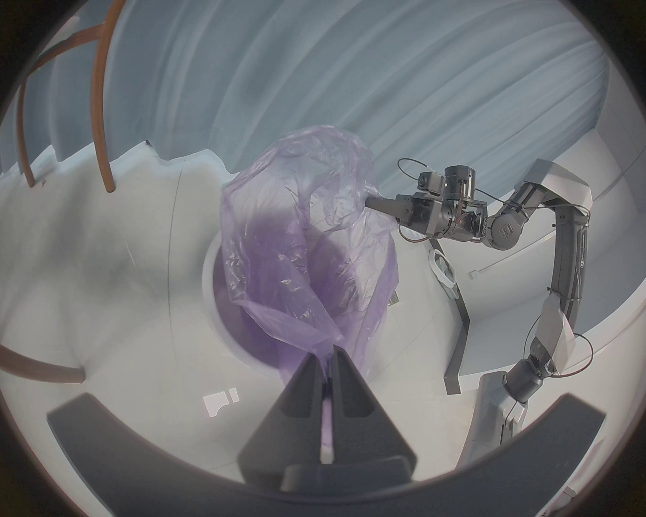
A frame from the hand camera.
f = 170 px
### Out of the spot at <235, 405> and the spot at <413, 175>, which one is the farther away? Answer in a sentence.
The spot at <413, 175> is deeper.

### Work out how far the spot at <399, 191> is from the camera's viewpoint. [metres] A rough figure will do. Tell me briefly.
About 0.86 meters.

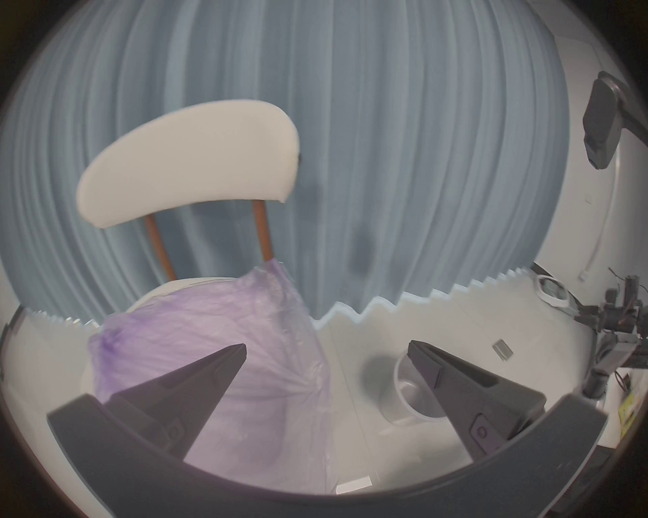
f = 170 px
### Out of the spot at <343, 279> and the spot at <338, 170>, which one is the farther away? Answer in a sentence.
The spot at <343, 279> is deeper.

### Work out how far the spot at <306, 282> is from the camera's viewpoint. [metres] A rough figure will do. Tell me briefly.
About 0.64 meters.

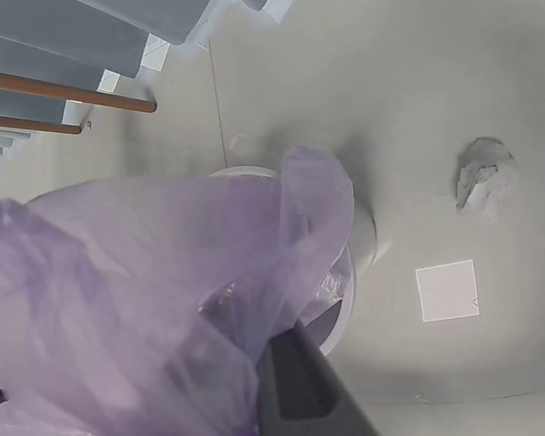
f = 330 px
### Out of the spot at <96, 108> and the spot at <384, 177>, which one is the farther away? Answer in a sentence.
The spot at <96, 108> is deeper.

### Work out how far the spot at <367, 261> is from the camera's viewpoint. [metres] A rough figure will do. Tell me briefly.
About 0.53 meters.

